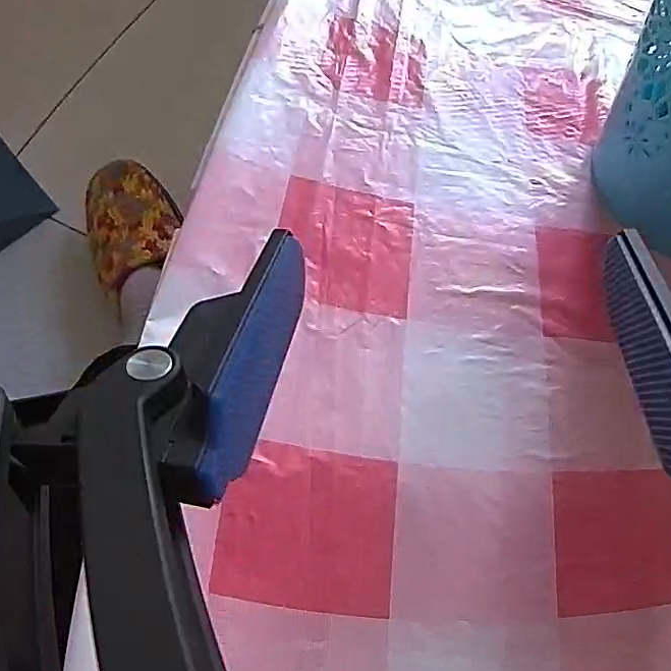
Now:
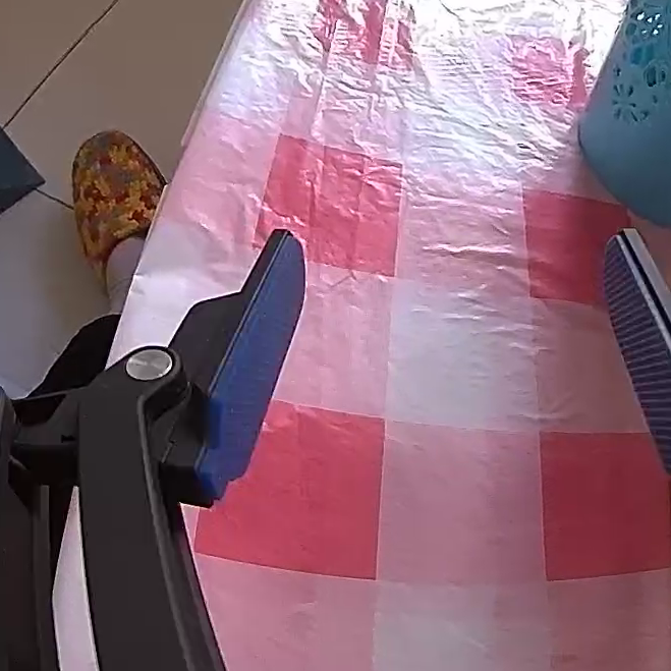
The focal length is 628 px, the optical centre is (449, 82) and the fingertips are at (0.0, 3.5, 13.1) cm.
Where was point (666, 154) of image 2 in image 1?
out of view
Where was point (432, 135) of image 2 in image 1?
[443, 174]
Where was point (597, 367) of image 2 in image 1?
[610, 404]
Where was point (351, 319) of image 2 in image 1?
[364, 362]
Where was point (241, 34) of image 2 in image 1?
[251, 71]
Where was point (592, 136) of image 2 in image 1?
[604, 171]
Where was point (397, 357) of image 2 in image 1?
[410, 400]
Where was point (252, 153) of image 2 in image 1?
[262, 195]
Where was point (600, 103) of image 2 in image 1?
[612, 137]
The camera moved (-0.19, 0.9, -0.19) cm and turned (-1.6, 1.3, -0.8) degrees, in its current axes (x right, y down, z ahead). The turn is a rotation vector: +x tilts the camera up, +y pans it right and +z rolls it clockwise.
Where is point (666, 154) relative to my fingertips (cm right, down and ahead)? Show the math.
In image 1: out of view, so can't triangulate
Depth by eye ~ 25.7 cm
Right of the camera ~ 9.3 cm
Down from the camera ~ 3.1 cm
Offset = (right, down, depth) - fingertips = (9.3, 3.1, 25.7) - (0.0, 3.5, 13.1) = (9.3, -0.4, 12.6) cm
If I closed now, would that point be between the fingertips? no
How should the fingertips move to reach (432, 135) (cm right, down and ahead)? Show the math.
In image 1: (443, 174)
Lens distortion: small
With the camera's turn undone = (443, 174) rotated by (1.6, -1.3, 0.8) degrees = (428, 156)
Disparity in y = 156 - 135 = 21 px
Pixels from centre = 156 - 82 = 74 px
Depth = (focal length * move down - pixels from centre * move ahead) / disparity = (628 * 0.9 - 74 * (-0.19)) / 21 = (565.2 - (-14.06)) / 21 = 579.26 / 21 = 27.6 cm
Right of the camera = (x - centre x) * depth / focal length = (432 - 449) * 27.6 / 628 = -0.7 cm
Down from the camera = (y - centre y) * depth / focal length = (135 - 82) * 27.6 / 628 = 2.3 cm
Offset = (right, down, depth) - fingertips = (-0.7, 2.3, 27.6) - (0.0, 3.5, 13.1) = (-0.7, -1.2, 14.5) cm
If I closed now, would that point be between the fingertips? no
